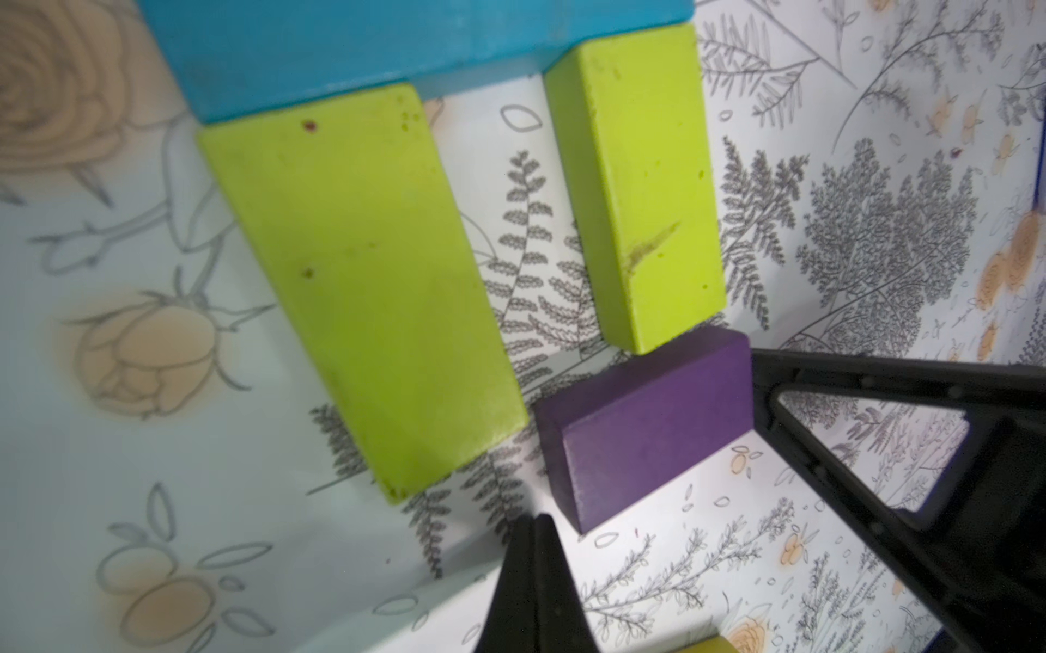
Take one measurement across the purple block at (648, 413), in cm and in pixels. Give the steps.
Actual size ≈ 3.1 cm
Endpoints: (623, 362), (678, 475)
Size in the image = √((678 - 623)² + (475 - 362)²) = 126 px
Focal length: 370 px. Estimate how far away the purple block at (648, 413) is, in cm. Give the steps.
Distance from the camera = focal length · actual size / size in the image = 370 · 3.1 / 126 = 9.1 cm
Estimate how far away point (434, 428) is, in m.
0.066
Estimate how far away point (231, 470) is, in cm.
6.6
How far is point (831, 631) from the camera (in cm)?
19.5
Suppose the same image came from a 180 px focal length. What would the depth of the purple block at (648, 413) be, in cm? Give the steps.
Distance from the camera = focal length · actual size / size in the image = 180 · 3.1 / 126 = 4.4 cm
